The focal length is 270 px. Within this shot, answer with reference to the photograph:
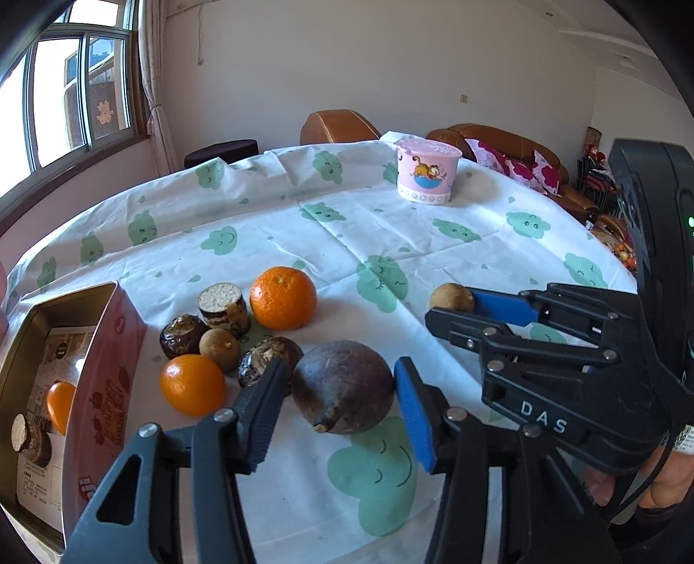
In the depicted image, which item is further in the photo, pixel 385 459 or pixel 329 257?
pixel 329 257

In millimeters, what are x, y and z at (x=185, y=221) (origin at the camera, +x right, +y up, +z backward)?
(-201, 99, -294)

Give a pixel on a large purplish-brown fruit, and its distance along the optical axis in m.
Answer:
(342,386), 0.103 m

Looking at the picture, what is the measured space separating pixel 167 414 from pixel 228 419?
9.6cm

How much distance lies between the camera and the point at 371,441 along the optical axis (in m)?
0.125

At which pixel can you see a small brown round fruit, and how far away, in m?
(219,349), 0.143 m

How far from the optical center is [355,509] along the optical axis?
9.6 centimetres

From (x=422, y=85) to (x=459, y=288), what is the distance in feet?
8.851

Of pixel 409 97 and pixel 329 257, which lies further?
pixel 409 97

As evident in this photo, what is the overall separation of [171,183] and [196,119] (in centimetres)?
220.8

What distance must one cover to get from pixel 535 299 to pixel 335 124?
134.3 centimetres

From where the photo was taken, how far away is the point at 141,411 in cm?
12.4

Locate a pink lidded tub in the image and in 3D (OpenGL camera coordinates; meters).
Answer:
[427,175], at (0.121, 0.167, -0.326)

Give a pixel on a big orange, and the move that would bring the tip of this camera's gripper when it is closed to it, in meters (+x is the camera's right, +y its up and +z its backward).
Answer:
[282, 296], offset (-0.036, 0.035, -0.033)

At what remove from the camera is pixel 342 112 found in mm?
1200

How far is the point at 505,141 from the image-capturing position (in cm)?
199.0

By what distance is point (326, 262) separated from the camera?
0.236 m

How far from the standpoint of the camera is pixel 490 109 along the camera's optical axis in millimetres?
1998

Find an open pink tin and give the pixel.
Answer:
(104,382)

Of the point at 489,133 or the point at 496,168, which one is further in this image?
the point at 489,133

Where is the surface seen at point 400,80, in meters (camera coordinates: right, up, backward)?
(0.553, 1.978, -1.786)

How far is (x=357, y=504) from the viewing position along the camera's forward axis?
9.8 centimetres
